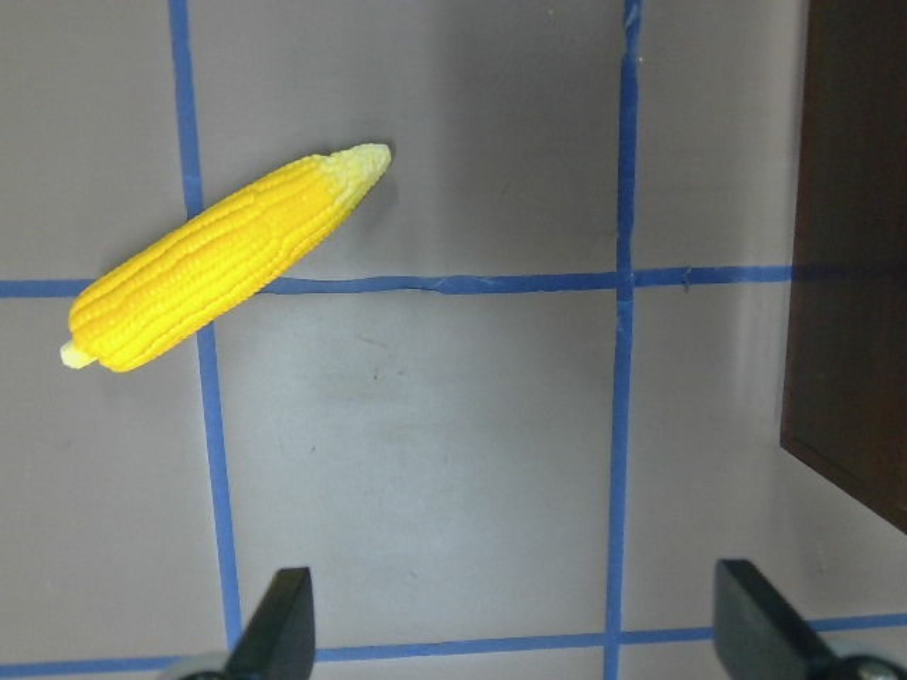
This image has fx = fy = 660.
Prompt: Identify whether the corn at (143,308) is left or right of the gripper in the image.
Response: Left, judging by the image.

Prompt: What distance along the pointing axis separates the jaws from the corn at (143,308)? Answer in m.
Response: 0.167 m along the approach axis.

